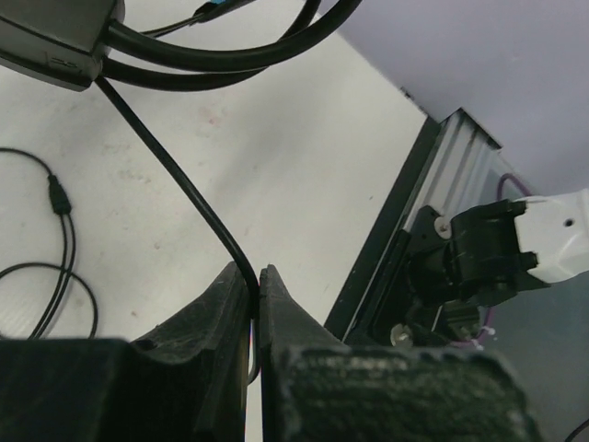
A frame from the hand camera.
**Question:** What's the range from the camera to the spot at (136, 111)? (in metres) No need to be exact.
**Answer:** 0.38 m.

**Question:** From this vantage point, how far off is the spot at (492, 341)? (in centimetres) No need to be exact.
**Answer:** 51 cm.

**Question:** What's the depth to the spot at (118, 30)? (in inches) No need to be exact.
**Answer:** 4 in.

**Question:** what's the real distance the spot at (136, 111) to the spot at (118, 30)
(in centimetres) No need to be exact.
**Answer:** 31 cm.

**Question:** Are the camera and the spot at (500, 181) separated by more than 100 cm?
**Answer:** No.

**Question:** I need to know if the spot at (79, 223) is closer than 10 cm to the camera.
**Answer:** No.

